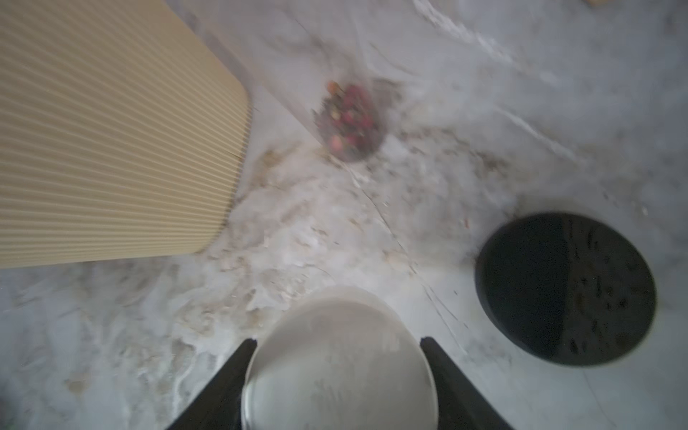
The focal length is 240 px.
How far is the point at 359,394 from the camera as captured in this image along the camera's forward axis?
0.234ft

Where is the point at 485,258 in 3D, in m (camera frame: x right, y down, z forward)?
(0.100, 0.029, 0.165)

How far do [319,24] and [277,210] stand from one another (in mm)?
186

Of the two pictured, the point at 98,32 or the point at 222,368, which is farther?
the point at 98,32

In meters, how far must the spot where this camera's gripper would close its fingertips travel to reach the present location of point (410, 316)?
0.11

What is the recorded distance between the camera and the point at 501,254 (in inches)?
6.28

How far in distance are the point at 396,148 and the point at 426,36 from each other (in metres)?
0.10

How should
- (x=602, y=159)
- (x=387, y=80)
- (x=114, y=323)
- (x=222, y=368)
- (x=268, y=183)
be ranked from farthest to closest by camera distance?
1. (x=114, y=323)
2. (x=268, y=183)
3. (x=387, y=80)
4. (x=602, y=159)
5. (x=222, y=368)

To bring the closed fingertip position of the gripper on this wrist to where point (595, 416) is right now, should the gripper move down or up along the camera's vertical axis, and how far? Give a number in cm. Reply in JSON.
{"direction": "down", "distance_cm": 6.2}

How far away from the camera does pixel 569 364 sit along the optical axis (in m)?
0.14

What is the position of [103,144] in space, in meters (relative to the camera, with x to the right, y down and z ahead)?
(-0.145, -0.039, 0.148)

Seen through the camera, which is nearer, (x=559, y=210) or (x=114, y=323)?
(x=559, y=210)

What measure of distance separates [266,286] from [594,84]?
294 millimetres

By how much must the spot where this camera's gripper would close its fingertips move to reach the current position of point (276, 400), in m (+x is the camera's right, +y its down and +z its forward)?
(-0.019, 0.001, -0.023)

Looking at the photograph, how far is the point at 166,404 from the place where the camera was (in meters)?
0.25

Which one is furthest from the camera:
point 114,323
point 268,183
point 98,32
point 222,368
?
point 114,323

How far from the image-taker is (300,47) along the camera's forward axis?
25.6 centimetres

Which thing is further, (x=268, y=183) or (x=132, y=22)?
(x=268, y=183)

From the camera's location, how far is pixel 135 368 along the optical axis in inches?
10.85

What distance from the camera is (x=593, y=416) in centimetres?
14.3

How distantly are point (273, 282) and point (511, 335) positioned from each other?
0.19 m

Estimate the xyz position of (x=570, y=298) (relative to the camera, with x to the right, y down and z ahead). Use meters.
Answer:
(0.136, 0.047, 0.141)

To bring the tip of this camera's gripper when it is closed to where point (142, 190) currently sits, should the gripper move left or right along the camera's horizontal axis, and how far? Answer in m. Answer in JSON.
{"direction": "left", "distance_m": 0.144}

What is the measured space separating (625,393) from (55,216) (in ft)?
1.13

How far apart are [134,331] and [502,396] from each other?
371 mm

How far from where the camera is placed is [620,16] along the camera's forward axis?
0.542ft

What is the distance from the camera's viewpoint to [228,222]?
0.26 metres
